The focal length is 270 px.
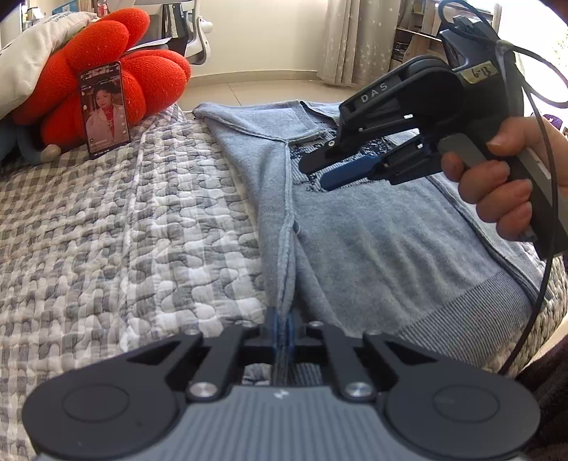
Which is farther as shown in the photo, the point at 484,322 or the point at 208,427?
the point at 484,322

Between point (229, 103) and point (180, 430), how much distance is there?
1.785m

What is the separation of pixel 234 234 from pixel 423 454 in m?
0.211

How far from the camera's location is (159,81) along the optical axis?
0.367m

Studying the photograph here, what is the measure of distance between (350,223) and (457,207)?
0.150 meters

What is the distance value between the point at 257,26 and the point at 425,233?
2241mm

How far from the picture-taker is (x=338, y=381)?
0.064 m

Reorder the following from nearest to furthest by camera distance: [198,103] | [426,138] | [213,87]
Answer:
[426,138] < [198,103] < [213,87]

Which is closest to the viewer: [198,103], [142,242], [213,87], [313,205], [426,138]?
[426,138]

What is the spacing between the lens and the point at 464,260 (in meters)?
0.210

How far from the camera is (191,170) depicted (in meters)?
0.287

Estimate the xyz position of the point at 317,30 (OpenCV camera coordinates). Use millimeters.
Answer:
(316, -1877, 1671)

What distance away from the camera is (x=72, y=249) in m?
0.215

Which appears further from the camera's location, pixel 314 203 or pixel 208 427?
pixel 314 203

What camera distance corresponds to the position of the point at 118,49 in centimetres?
30.9

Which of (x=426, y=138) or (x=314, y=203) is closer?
(x=426, y=138)

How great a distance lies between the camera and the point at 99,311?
17.4 cm

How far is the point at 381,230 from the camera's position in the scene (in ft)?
0.742

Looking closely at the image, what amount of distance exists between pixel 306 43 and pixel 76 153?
7.281 ft

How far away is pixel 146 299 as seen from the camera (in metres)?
0.177

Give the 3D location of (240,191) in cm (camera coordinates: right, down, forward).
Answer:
(-4.2, -6.2, 27.3)

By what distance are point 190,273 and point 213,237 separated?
0.042m

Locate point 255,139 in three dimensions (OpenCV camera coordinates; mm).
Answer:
(-32, -141, 319)
